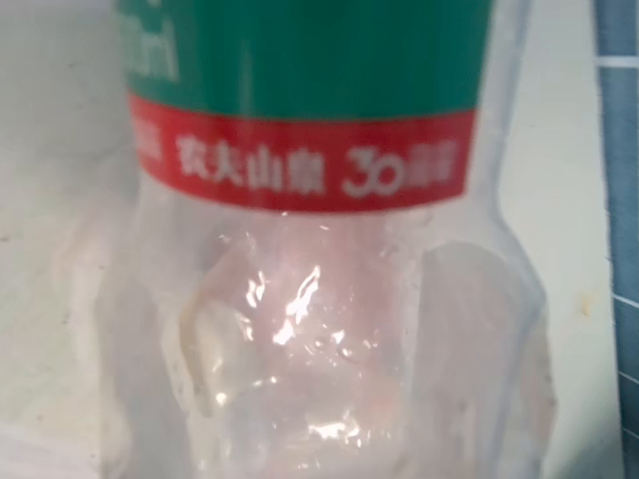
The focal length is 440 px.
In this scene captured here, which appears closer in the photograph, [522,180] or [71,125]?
[71,125]

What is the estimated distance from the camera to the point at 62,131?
0.353 feet

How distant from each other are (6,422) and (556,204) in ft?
0.884

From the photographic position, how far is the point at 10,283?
0.109 m

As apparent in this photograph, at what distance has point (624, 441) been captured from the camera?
1.832ft

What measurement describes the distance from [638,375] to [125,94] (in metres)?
0.528

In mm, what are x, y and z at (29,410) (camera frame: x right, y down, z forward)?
(-81, 45, 119)

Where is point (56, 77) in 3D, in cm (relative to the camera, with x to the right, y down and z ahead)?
(-6.2, -3.5, 10.4)

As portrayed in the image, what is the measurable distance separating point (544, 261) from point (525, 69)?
0.112 metres

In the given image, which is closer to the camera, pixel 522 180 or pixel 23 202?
pixel 23 202

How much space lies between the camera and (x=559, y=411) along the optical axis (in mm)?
350

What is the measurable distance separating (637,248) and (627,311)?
84 millimetres

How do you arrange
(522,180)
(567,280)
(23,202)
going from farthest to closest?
1. (567,280)
2. (522,180)
3. (23,202)

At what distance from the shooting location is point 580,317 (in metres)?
0.319

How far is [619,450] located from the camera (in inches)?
19.14

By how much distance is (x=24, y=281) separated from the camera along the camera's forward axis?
111 mm

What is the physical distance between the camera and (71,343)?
121 mm

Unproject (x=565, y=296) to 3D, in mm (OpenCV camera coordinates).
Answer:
(164, 36, 296)

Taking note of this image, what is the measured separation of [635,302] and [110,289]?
42.2cm

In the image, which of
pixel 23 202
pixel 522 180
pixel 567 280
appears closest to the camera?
pixel 23 202

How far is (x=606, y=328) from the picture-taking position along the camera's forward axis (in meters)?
0.355

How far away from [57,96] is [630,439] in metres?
0.682
